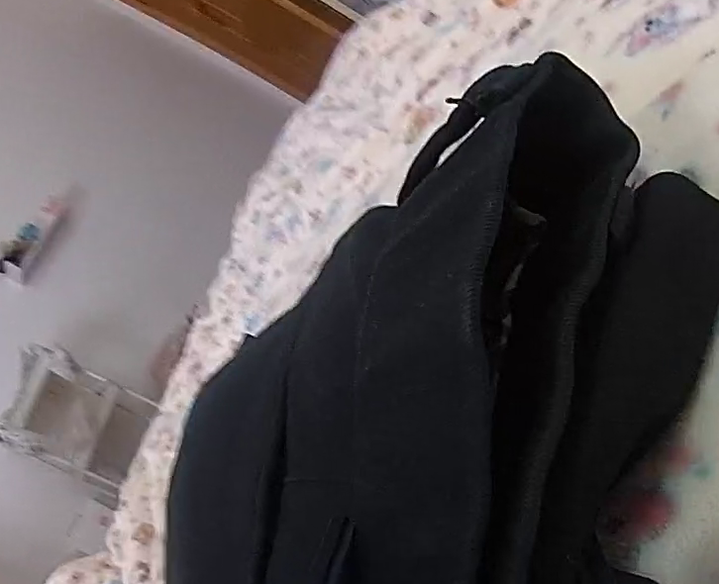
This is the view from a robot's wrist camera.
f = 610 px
In this image, the depth of the point at (140, 76) is roughly 3.3 meters.
As the crow flies, the point at (32, 95) to the point at (86, 400) is 1.8 meters.
Of the point at (144, 416) and the point at (355, 69), the more remote from the camera is the point at (144, 416).
From the lens, the point at (32, 95) is about 2.8 meters away.
Of the two, the point at (86, 400) and the point at (86, 178), the one nearest the camera is the point at (86, 400).
